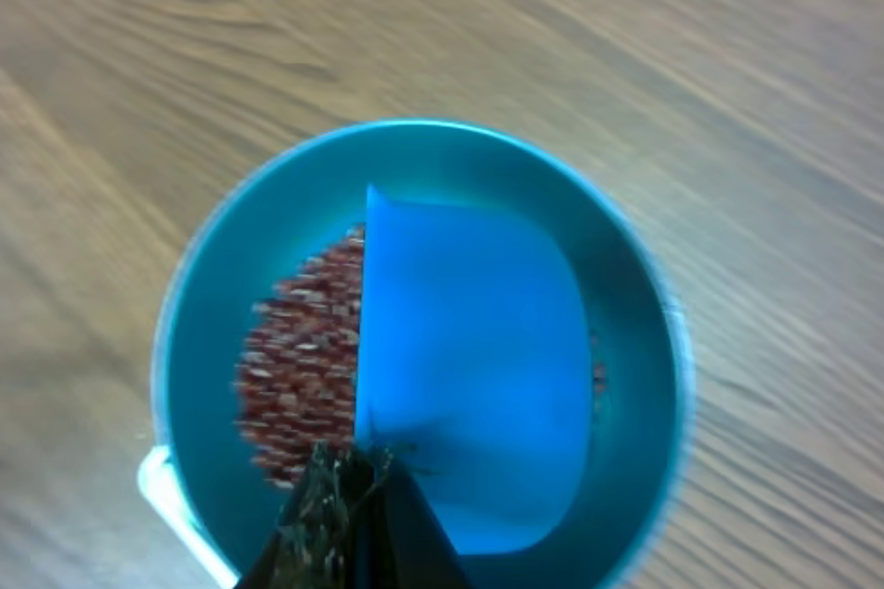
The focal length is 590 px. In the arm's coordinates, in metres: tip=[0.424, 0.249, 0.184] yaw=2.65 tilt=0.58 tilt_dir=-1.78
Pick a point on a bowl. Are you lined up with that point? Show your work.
Bowl: at (432, 161)
Spot straight below the gripper: (445, 391)
Gap right in the picture: about 0.001 m
Gap up in the picture: about 0.087 m
Picture right, in the arm's axes = (cos(yaw), sin(yaw)) = (cos(2.65), sin(2.65)) = (-0.882, 0.472)
Picture up, in the arm's axes = (-sin(yaw), cos(yaw)) = (-0.472, -0.882)
Move = gap right * picture right + gap up * picture up = 0.001 * (-0.882, 0.472) + 0.087 * (-0.472, -0.882) = (-0.042, -0.076) m
Target = tip + move = (0.424, 0.249) + (-0.042, -0.076) = (0.382, 0.173) m
Distance to move = sqrt((-0.042)^2 + (-0.076)^2) = 0.087 m
Lined up (within 0.02 m)? 0.087 >= 0.02, so no
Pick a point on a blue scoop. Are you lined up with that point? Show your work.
Blue scoop: at (476, 347)
Spot straight below the gripper: (445, 391)
Gap right in the picture: about 0.016 m
Gap up in the picture: about 0.022 m
Picture right, in the arm's axes = (cos(yaw), sin(yaw)) = (cos(2.65), sin(2.65)) = (-0.882, 0.472)
Picture up, in the arm's axes = (-sin(yaw), cos(yaw)) = (-0.472, -0.882)
Move = gap right * picture right + gap up * picture up = 0.016 * (-0.882, 0.472) + 0.022 * (-0.472, -0.882) = (-0.024, -0.012) m
Target = tip + move = (0.424, 0.249) + (-0.024, -0.012) = (0.400, 0.237) m
Distance to move = sqrt((-0.024)^2 + (-0.012)^2) = 0.027 m
Lined up (within 0.02 m)? 0.027 >= 0.02, so no
